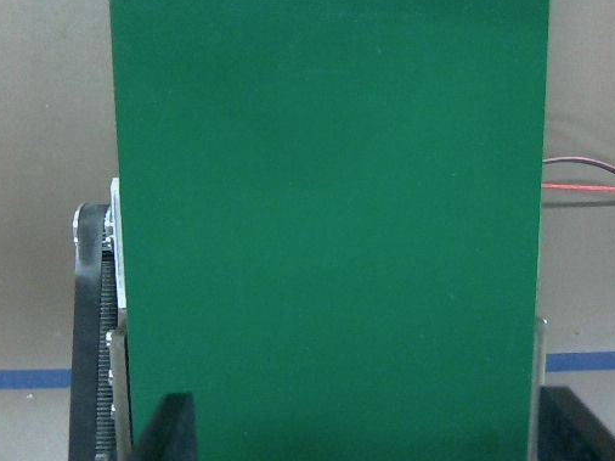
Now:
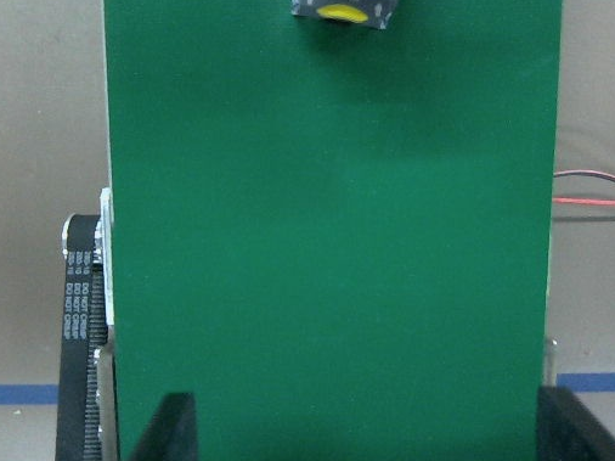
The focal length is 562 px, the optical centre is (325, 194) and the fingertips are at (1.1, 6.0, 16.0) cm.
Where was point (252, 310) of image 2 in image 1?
[256, 301]
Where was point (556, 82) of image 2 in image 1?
[544, 72]
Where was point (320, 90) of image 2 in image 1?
[318, 85]
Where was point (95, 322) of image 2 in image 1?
[106, 305]
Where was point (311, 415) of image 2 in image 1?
[311, 405]
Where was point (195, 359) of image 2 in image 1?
[202, 346]
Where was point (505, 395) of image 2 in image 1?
[498, 384]
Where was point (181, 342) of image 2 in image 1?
[189, 329]
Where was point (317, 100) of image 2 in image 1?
[316, 94]
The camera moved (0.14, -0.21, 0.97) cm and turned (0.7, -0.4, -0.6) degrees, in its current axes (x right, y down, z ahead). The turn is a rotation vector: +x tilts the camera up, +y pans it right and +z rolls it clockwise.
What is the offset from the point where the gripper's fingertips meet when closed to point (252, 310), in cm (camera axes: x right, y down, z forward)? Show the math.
In image 1: (256, 301)
Lens distortion: small
With the camera's turn undone = (256, 301) rotated by (-0.7, 0.4, 0.6) degrees = (259, 307)
Parallax in x = 259 − 252 = 7 px, too small to triangulate
Estimated depth ≈ 19.1 cm
Right of the camera = (x − centre x) × depth / focal length = (252 − 325) × 19.1 / 562 = -2.5 cm
Down from the camera = (y − centre y) × depth / focal length = (310 − 194) × 19.1 / 562 = 3.9 cm
From the fingertips = (right, down, depth) − fingertips = (-2.5, 3.9, 19.1) − (1.1, 6.0, 16.0) = (-3.6, -2.1, 3.1) cm
Between the fingers? no
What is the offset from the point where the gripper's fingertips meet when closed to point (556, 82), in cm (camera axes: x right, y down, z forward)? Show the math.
In image 1: (544, 72)
Lens distortion: small
With the camera's turn undone = (544, 72) rotated by (-0.7, 0.4, 0.6) degrees = (549, 81)
Parallax in x = 549 − 556 = -7 px, too small to triangulate
Estimated depth ≈ 18.3 cm
Right of the camera = (x − centre x) × depth / focal length = (556 − 325) × 18.3 / 562 = 7.5 cm
Down from the camera = (y − centre y) × depth / focal length = (82 − 194) × 18.3 / 562 = -3.6 cm
From the fingertips = (right, down, depth) − fingertips = (7.5, -3.6, 18.3) − (1.1, 6.0, 16.0) = (6.4, -9.6, 2.3) cm
Between the fingers? no
